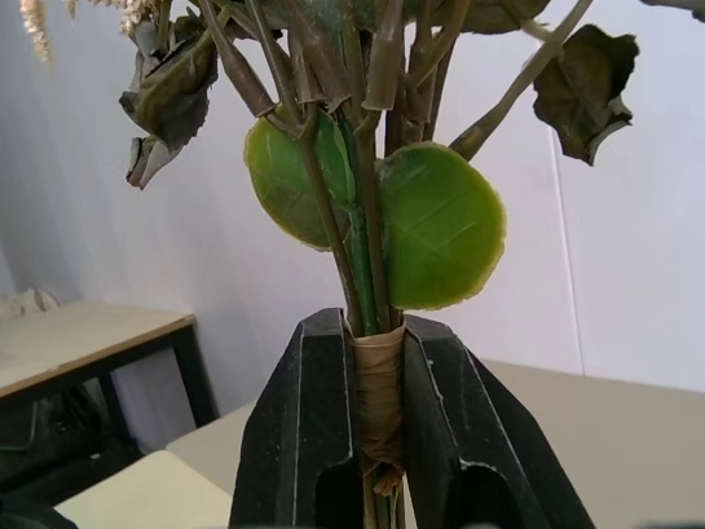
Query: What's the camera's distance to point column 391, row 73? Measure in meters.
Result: Approx. 0.079 m.
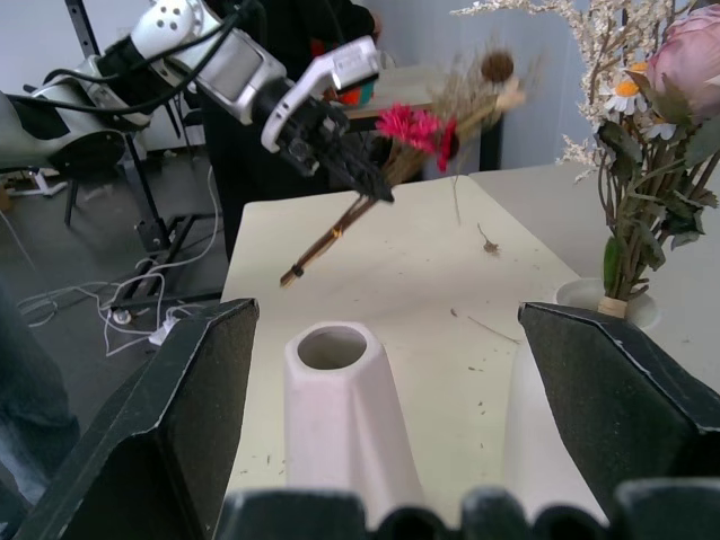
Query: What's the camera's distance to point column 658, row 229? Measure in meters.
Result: Approx. 0.186 m.
